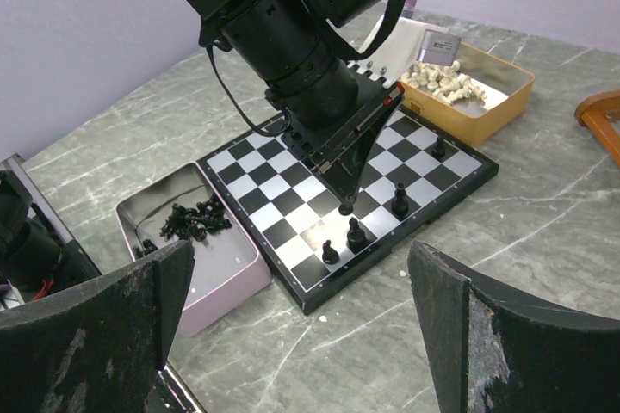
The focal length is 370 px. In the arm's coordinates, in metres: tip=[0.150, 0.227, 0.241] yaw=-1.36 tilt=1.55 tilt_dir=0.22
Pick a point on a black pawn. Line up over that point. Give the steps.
Black pawn: pixel (399, 206)
Spot straight below the gripper: (353, 391)
Gap right in the picture ≈ 0.064 m
Gap up in the picture ≈ 0.180 m
Picture right, in the arm's axes = (cos(yaw), sin(yaw)) = (cos(-1.36), sin(-1.36)) = (0.209, -0.978)
Picture up, in the arm's axes = (-sin(yaw), cos(yaw)) = (0.978, 0.209)
Move = gap right · picture right + gap up · picture up = 0.064 · (0.209, -0.978) + 0.180 · (0.978, 0.209) = (0.189, -0.025) m
Target = tip + move = (0.150, 0.227) + (0.189, -0.025) = (0.339, 0.202) m
Distance to move = √(0.189² + (-0.025)²) = 0.191 m
Lined up before moving (within 0.02 m)? 0.191 ≥ 0.02, so no
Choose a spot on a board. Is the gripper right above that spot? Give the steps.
Board: pixel (283, 206)
Spot straight below the gripper: (353, 391)
Gap right in the picture ≈ -0.071 m
Gap up in the picture ≈ 0.204 m
Picture right, in the arm's axes = (cos(yaw), sin(yaw)) = (cos(-1.36), sin(-1.36)) = (0.209, -0.978)
Picture up, in the arm's axes = (-sin(yaw), cos(yaw)) = (0.978, 0.209)
Move = gap right · picture right + gap up · picture up = -0.071 · (0.209, -0.978) + 0.204 · (0.978, 0.209) = (0.185, 0.112) m
Target = tip + move = (0.150, 0.227) + (0.185, 0.112) = (0.335, 0.339) m
Distance to move = √(0.185² + 0.112²) = 0.216 m
Lined up (within 0.02 m)? 0.216 ≥ 0.02, so no
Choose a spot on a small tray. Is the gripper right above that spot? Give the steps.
Small tray: pixel (239, 280)
Spot straight below the gripper: (353, 391)
Gap right in the picture ≈ -0.104 m
Gap up in the picture ≈ 0.097 m
Picture right, in the arm's axes = (cos(yaw), sin(yaw)) = (cos(-1.36), sin(-1.36)) = (0.209, -0.978)
Picture up, in the arm's axes = (-sin(yaw), cos(yaw)) = (0.978, 0.209)
Move = gap right · picture right + gap up · picture up = -0.104 · (0.209, -0.978) + 0.097 · (0.978, 0.209) = (0.073, 0.122) m
Target = tip + move = (0.150, 0.227) + (0.073, 0.122) = (0.223, 0.349) m
Distance to move = √(0.073² + 0.122²) = 0.142 m
Lined up (within 0.02 m)? 0.142 ≥ 0.02, so no
